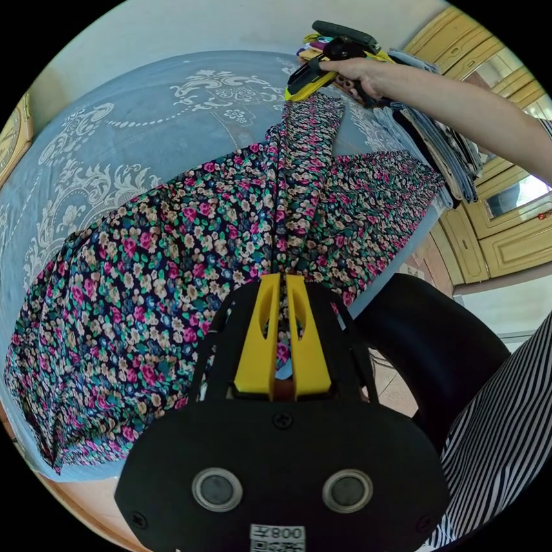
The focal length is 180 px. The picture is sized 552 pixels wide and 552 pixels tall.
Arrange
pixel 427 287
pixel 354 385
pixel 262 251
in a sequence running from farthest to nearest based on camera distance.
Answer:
pixel 427 287
pixel 262 251
pixel 354 385

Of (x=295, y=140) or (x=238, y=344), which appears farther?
(x=295, y=140)

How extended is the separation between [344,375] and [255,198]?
0.571ft

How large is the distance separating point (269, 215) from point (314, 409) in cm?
15.3

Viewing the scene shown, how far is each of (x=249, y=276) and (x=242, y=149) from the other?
16.0 cm

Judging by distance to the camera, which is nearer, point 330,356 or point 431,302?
point 330,356

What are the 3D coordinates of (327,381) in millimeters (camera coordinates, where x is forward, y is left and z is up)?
(61, -20, -41)

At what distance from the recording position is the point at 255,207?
179mm

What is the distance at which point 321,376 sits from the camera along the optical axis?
63 mm

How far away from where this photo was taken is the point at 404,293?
0.219 metres

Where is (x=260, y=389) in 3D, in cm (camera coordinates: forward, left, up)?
(6.0, 0.6, -4.2)

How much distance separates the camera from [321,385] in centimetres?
6.0

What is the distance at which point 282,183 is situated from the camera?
17.5 cm

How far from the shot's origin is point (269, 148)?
0.189 meters

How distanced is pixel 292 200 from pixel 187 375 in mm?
193

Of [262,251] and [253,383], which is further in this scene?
[262,251]

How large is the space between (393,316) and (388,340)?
0.037 meters

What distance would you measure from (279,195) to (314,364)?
15.6 cm

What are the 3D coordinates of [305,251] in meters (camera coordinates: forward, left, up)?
(0.182, -0.029, 0.025)

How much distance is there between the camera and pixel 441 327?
0.174 meters

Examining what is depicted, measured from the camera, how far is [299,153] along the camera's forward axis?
206mm

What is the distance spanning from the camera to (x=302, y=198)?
0.599ft

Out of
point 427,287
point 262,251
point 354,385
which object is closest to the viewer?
point 354,385
